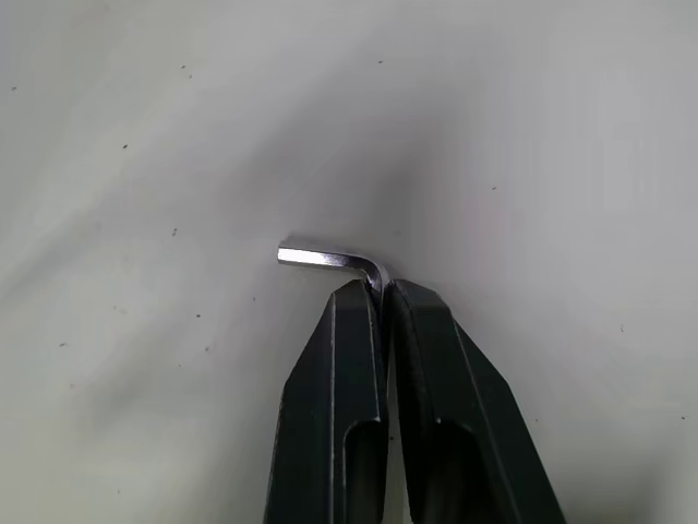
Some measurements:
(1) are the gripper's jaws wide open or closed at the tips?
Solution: they're pretty much closed at the tips, pinching something between them.
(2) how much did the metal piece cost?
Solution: can't tell from a photo.
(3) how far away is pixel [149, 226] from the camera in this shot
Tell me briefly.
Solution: Pixel [149, 226] sits about 11.0 cm away.
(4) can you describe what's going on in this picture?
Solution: two dark gripper jaws come up from the bottom of the view, holding a small shiny bent metal rod that looks like a hex key. behind it is a plain whitish surface with soft shadows and some tiny dark specks scattered around.
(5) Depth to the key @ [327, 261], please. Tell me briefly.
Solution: 10.5 cm from the camera.
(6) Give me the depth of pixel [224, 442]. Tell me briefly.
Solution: I'd say 9.2 cm.
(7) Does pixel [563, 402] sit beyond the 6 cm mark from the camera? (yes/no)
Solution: yes
